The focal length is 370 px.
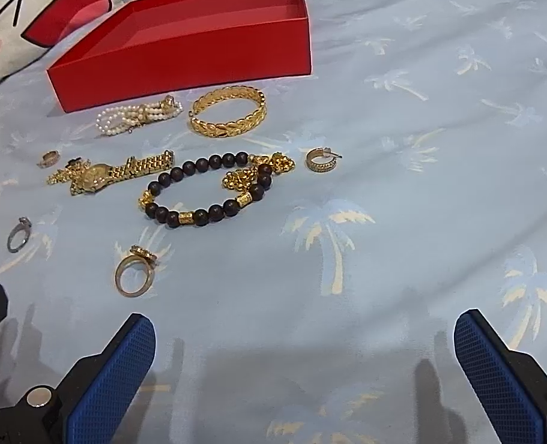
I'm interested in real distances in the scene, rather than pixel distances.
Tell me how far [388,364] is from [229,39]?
25.4 centimetres

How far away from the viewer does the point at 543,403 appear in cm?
5.8

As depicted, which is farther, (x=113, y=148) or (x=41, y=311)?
(x=113, y=148)

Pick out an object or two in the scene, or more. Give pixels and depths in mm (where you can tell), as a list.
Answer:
- blue bed sheet (513, 184): 177 mm
- gold bangle (229, 109)
- bead bracelet (206, 189)
- gold ring (134, 275)

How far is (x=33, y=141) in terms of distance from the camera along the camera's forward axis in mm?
287

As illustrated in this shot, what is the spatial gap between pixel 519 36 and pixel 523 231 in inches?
12.05

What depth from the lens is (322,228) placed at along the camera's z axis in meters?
0.175

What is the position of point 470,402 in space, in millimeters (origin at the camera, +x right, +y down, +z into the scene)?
(69, 66, 109)

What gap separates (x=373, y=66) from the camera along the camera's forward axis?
0.962 ft

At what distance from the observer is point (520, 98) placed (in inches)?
9.47

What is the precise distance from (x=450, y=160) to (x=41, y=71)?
1.789ft

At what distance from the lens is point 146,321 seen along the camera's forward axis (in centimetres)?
11.0

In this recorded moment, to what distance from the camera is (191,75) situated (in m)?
0.290

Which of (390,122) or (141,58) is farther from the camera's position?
(141,58)

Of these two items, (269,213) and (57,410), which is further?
(269,213)

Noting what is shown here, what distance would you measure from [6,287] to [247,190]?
15.6 centimetres

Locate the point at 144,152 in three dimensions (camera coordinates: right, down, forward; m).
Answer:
(-0.089, -0.047, 0.242)

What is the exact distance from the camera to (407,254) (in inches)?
6.21
